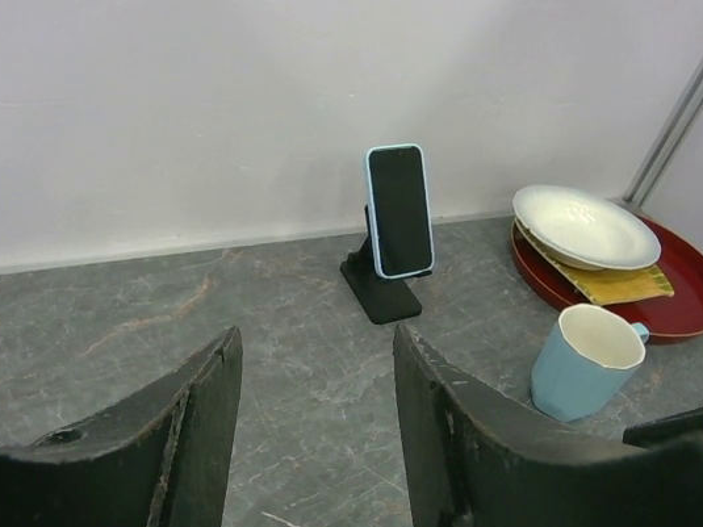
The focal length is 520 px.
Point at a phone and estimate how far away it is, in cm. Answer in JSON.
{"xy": [400, 210], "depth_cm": 59.2}
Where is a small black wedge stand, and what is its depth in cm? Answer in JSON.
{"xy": [388, 300], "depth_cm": 65.3}
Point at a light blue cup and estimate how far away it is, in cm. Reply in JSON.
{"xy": [593, 351], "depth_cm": 51.2}
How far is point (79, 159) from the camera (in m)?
0.606
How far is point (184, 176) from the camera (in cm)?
66.3
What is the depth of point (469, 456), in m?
0.073
